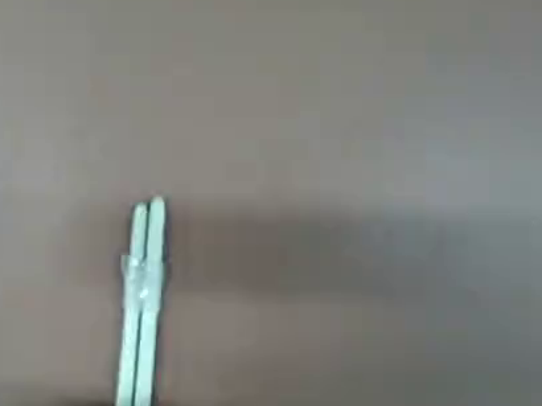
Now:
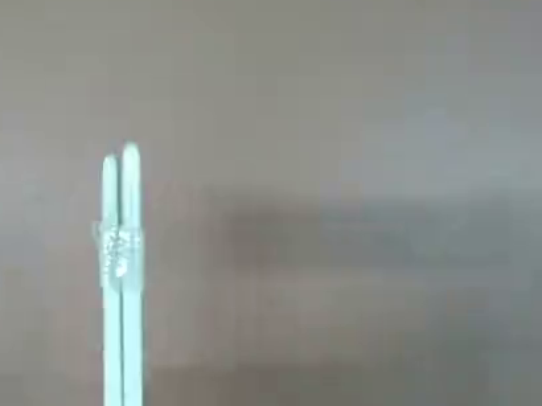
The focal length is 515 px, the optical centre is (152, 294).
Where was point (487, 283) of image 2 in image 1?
out of view
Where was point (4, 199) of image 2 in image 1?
[112, 55]
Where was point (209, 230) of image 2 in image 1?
[385, 133]
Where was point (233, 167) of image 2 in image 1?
[431, 49]
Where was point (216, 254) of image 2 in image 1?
[388, 167]
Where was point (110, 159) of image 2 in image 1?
moved
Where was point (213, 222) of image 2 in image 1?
[392, 123]
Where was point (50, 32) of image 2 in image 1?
out of view
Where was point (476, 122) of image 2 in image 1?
out of view
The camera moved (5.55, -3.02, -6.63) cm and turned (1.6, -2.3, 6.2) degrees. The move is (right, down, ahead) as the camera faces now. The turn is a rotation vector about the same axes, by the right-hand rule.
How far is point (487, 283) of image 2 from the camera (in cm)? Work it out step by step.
In image 1: out of view, so can't triangulate
Depth by eye ≈ 24.1 cm
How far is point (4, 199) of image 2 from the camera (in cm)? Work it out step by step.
In image 1: (112, 55)
Lens distortion: small
Without the rotation = (112, 55) rotated by (-1.6, 2.3, -6.2) degrees = (109, 77)
Disparity in y = 77 - 199 = -122 px
Pixels from centre = 77 - 294 = -217 px
Depth = (focal length · move down - pixels from centre · move ahead) / disparity = (515 · (-3.02) - (-217) · (-6.63)) / (-122) = (-1555.3 - 1438.71) / (-122) = -2994.01 / (-122) = 24.5 cm
